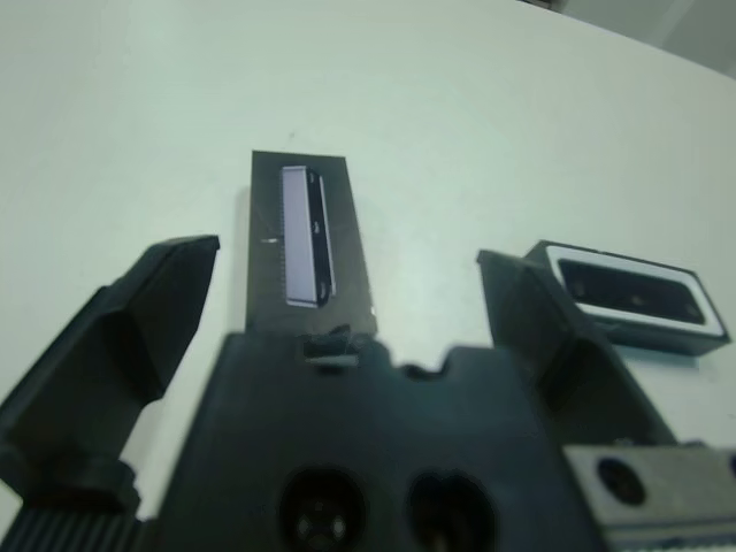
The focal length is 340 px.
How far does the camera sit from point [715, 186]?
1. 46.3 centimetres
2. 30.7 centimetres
2
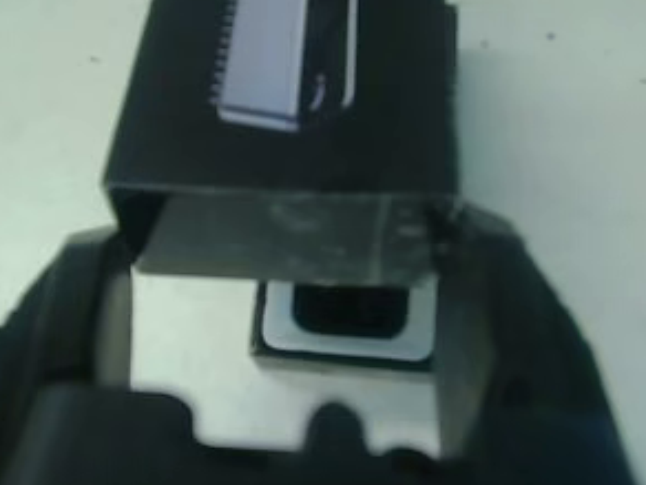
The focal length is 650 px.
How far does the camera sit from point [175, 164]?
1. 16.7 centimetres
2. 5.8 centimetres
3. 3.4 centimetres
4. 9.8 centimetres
4
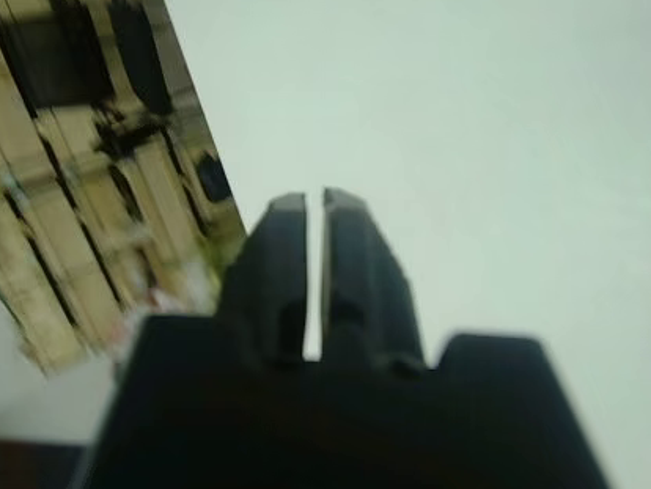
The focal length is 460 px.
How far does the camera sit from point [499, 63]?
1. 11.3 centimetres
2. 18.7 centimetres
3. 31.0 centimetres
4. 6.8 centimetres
2
